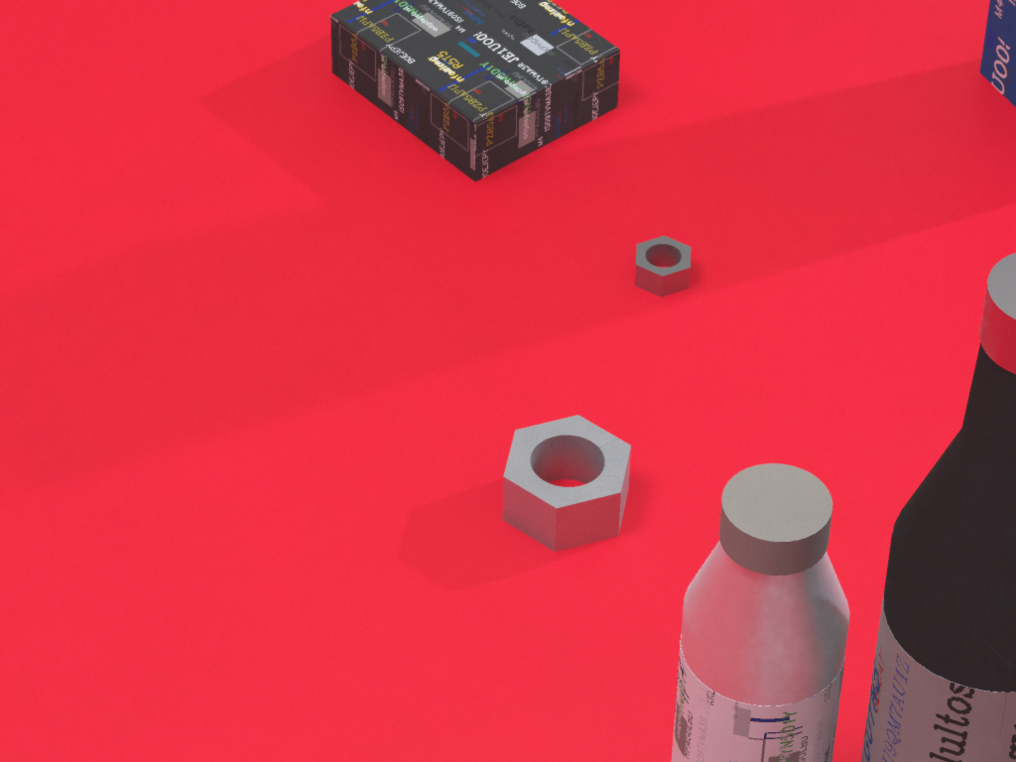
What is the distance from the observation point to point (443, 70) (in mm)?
1202

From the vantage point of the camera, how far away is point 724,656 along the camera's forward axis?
0.897 metres

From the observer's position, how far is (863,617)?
3.423ft

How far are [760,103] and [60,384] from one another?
29.6 cm

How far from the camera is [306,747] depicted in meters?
1.000

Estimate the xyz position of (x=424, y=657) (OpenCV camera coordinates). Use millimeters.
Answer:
(-26, 87, 1028)

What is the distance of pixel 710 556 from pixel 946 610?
7.7 cm

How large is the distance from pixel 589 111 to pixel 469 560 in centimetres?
23.2

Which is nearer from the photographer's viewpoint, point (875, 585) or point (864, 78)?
point (875, 585)

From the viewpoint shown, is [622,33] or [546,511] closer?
[546,511]

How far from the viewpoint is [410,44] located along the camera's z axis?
1.214 m

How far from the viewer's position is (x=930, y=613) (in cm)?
85.9

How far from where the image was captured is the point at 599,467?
3.524ft

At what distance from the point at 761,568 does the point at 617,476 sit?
0.183m

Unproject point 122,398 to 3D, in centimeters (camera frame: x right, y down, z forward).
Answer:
(-13.1, 0.6, 111.3)

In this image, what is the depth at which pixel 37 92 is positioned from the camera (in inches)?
48.64

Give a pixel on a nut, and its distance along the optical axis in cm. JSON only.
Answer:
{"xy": [663, 256], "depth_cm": 116.5}

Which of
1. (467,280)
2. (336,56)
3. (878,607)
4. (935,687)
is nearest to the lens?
(935,687)
